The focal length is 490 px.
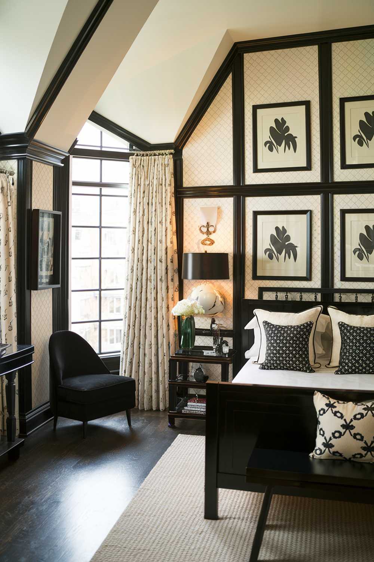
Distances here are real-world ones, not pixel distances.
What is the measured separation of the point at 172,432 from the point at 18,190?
2570 millimetres

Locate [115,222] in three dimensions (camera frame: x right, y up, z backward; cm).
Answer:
(-80, 65, -550)

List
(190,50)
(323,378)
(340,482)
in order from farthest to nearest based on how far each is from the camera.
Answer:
(190,50)
(323,378)
(340,482)

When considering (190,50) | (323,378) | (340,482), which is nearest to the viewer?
(340,482)

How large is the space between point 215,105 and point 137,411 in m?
3.31

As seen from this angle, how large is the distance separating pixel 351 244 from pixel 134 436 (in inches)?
108

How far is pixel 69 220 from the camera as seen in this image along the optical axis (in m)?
5.11

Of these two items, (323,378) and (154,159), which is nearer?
(323,378)

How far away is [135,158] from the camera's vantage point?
526 cm

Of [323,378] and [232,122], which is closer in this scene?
[323,378]

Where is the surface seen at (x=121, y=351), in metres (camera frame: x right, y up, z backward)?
(-0.69, -0.75, -5.24)

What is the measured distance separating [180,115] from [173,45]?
65cm

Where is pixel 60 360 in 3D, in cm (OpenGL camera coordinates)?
(-117, -73, -452)

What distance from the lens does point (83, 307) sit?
5.34m

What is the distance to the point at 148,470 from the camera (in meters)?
3.70

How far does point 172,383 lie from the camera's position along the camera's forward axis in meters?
4.73

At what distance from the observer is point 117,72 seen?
4805mm

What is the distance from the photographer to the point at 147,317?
5.16 meters

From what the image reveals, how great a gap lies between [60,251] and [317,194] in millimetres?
2597

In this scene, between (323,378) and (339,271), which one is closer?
(323,378)

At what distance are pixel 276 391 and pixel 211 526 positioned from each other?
887mm

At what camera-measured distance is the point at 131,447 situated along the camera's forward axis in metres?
4.11

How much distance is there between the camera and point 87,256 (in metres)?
5.36
